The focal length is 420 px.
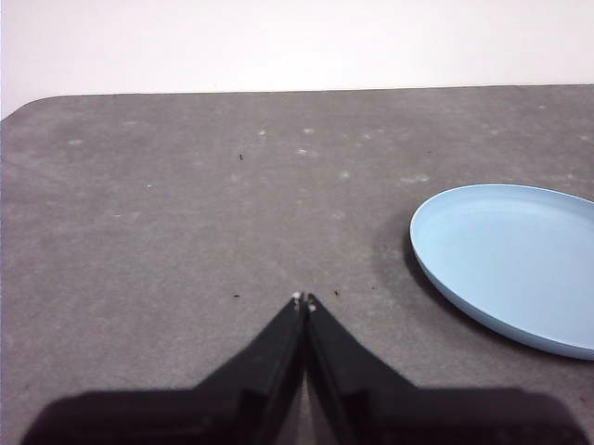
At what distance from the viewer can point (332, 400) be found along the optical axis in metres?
0.080

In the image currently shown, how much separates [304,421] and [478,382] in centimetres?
10.4

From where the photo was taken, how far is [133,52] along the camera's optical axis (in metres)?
0.690

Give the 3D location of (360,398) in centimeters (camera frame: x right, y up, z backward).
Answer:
(0.8, -2.5, -6.1)

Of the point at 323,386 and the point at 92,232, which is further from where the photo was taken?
the point at 92,232

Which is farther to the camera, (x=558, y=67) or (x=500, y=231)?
(x=558, y=67)

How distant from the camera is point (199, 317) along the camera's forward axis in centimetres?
28.5

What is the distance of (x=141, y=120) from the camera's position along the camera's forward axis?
2.005 ft

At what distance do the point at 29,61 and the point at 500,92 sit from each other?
2.602 ft

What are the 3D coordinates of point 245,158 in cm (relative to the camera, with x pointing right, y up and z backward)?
(-7.1, 7.9, -50.8)

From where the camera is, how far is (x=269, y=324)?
108mm

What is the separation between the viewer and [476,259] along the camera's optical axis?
13.31 inches

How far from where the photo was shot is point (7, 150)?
51.2 centimetres

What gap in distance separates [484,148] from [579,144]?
0.446 ft

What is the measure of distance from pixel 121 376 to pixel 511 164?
1.532ft

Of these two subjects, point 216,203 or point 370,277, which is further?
point 216,203

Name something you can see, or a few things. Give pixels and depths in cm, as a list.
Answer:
- plate [510, 265]: 33.2 cm

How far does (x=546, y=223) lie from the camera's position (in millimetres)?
379
